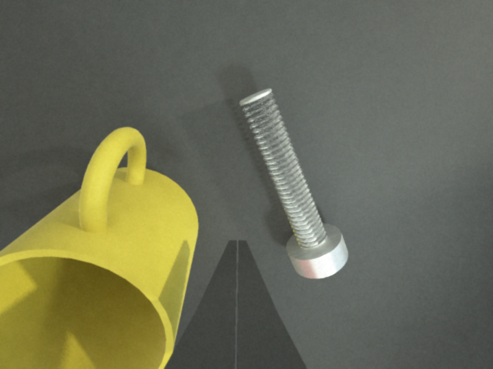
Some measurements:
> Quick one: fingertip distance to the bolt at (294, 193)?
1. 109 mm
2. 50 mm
2
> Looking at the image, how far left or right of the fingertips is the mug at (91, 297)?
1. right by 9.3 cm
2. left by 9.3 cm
2
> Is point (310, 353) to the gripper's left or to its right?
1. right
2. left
1
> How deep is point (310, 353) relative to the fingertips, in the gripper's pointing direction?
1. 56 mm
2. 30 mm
1
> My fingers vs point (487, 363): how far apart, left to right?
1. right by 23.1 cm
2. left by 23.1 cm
1
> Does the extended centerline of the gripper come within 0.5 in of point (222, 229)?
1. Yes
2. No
2
